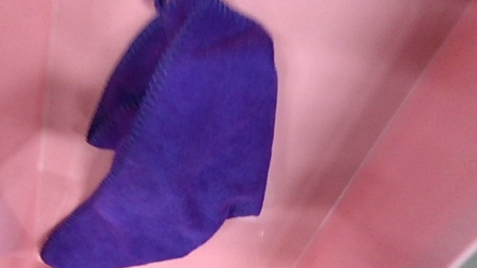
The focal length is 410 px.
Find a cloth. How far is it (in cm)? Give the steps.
Pixel: (180, 140)
Opposite edges: (104, 87), (272, 144)
Size in the image = √((272 - 104)² + (144 - 87)²) = 177 px
True size ≈ 11.1 cm
Depth = focal length × true size / size in the image = 410 × 11.1 / 177 = 25.7 cm
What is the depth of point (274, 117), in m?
0.247
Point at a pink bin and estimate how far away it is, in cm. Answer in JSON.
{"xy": [414, 171], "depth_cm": 23.4}
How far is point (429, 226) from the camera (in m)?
0.212
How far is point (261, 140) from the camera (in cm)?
25.3
